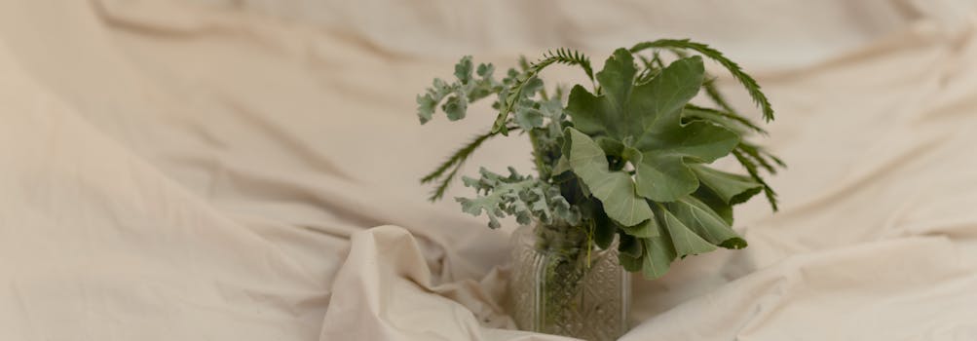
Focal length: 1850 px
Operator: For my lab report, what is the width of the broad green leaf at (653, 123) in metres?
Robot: 0.10 m.
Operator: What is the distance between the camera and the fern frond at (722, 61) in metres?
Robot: 1.28 m.
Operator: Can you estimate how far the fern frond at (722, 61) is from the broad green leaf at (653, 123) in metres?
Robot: 0.07 m.
